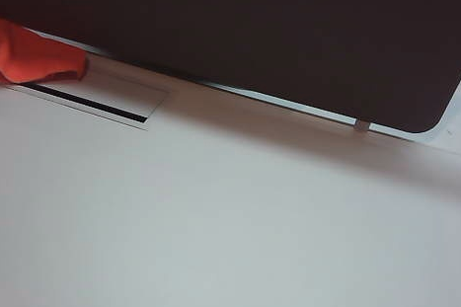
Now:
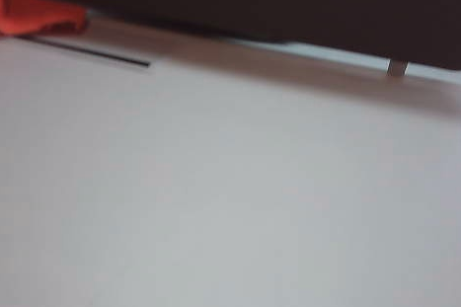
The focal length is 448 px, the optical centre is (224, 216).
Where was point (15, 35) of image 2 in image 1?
[21, 83]
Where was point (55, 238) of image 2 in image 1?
out of view
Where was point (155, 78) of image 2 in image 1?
[153, 134]
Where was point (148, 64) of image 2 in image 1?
[145, 119]
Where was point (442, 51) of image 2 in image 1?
[400, 118]
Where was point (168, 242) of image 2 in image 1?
out of view
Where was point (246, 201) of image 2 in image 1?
[224, 277]
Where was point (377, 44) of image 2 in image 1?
[345, 107]
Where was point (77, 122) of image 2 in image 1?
[85, 191]
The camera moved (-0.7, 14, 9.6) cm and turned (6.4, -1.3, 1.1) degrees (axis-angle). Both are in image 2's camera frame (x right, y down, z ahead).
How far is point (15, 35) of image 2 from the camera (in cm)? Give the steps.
In image 1: (21, 83)
Lens distortion: small
Corrected for the turn = (21, 83) rotated by (-6.4, 1.3, -1.1) degrees = (36, 141)
Parallax in y = 141 - 35 = 106 px
Pixels from centre = 141 - 216 = -75 px
Depth = (focal length * move down - pixels from centre * move ahead) / parallax = (448 * 14 - (-75) * 9.6) / 106 = (6272 - (-720)) / 106 = 6992 / 106 = 66.0 cm
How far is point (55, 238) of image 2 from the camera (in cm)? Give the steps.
In image 1: out of view, so can't triangulate
Depth by eye ≈ 36.0 cm
